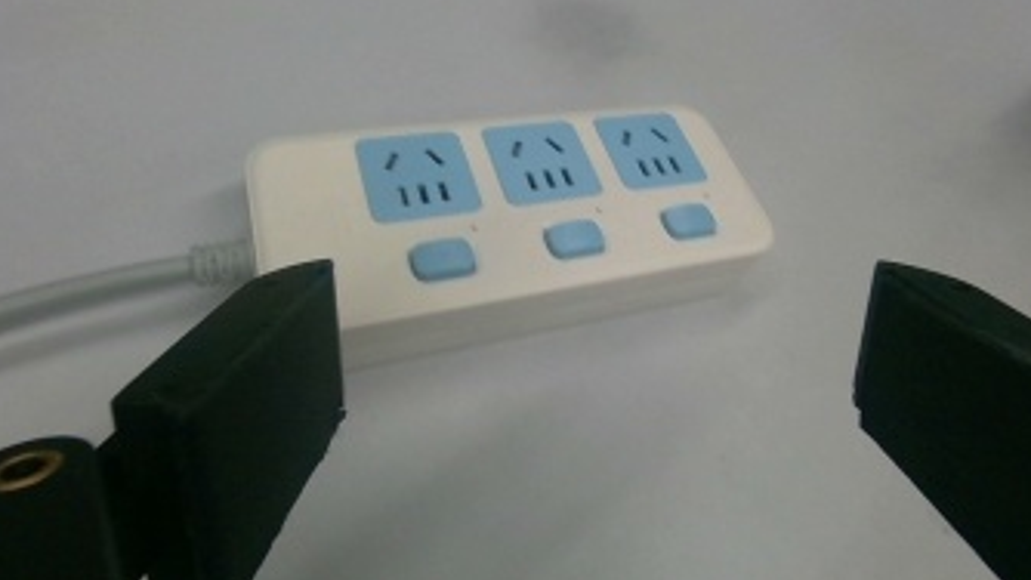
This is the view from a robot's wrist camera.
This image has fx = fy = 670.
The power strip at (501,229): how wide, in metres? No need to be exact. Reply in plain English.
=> The physical width of the power strip at (501,229) comes out to 0.07 metres.
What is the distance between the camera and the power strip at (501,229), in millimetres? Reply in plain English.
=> Looking through the camera, the power strip at (501,229) is about 209 millimetres away.
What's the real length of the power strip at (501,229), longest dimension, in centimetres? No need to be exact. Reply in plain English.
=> Judging from the image, the power strip at (501,229) is about 17 centimetres long.
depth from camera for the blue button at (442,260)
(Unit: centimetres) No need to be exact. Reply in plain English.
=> The blue button at (442,260) appears at a camera distance of 20 centimetres.
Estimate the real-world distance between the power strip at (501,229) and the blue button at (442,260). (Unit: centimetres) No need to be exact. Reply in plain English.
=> The power strip at (501,229) and the blue button at (442,260) are 2 centimetres apart.
